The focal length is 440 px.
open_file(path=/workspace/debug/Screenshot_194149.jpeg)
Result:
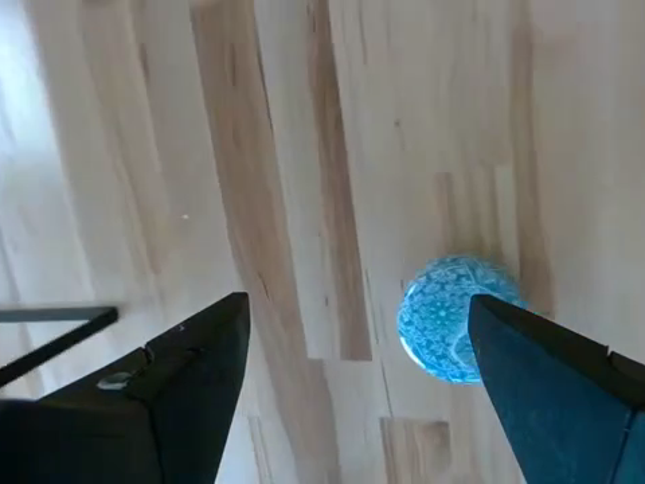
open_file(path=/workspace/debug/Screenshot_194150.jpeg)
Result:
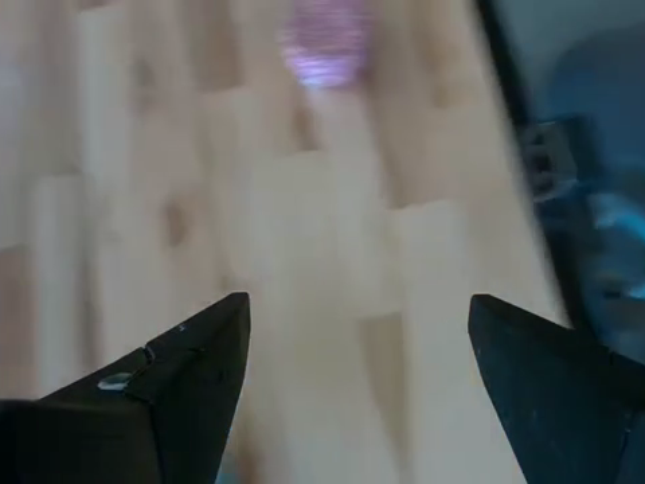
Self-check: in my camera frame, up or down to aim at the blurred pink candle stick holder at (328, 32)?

Move up in the image.

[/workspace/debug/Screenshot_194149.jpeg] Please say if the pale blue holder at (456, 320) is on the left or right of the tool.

Right, no doubt.

